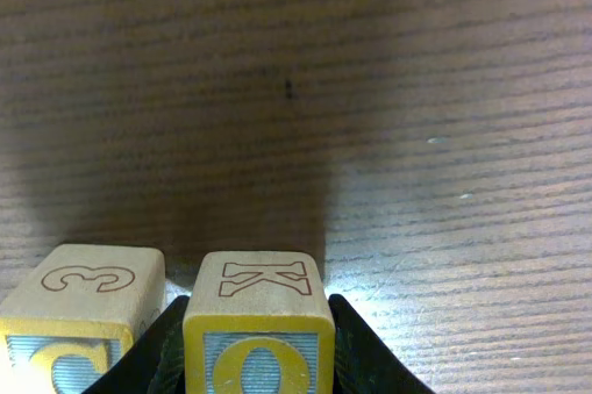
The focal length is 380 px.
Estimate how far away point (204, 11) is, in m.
0.083
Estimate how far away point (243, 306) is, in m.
0.075
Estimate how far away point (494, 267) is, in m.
0.104
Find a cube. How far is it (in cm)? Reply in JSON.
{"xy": [257, 329], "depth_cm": 7.3}
